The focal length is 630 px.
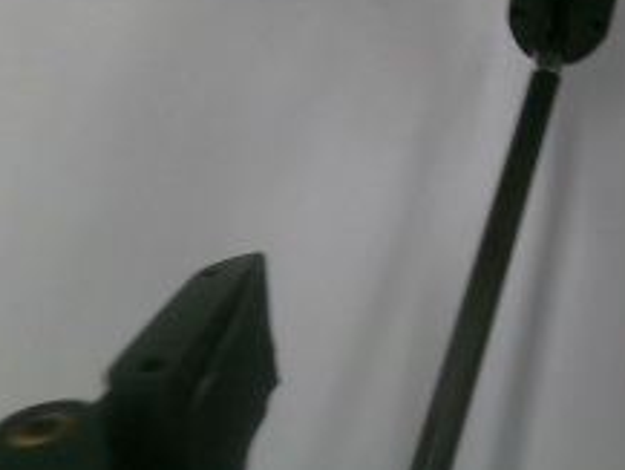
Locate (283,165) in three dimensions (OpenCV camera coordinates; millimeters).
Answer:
(-8, -22, 208)

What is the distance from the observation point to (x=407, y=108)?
20.7 centimetres

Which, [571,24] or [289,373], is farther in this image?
[289,373]

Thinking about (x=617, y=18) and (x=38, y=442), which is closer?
(x=38, y=442)

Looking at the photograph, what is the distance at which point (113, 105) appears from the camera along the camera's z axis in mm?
233

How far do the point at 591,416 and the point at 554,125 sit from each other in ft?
0.299

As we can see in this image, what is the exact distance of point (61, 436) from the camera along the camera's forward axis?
0.068 m

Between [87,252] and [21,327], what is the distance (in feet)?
0.097

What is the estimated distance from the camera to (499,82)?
203 mm

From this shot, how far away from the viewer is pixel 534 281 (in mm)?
174

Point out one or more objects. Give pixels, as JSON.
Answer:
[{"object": "handle", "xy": [482, 301]}]

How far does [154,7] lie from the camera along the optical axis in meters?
0.248

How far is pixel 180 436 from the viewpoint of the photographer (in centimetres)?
6.8

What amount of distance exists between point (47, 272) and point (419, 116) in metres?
0.129

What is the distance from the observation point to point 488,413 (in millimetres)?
163

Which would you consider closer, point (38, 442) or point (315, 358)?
point (38, 442)

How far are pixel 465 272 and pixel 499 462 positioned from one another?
0.054 metres

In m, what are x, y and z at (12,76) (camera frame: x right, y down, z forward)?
(-0.108, -0.058, 0.248)
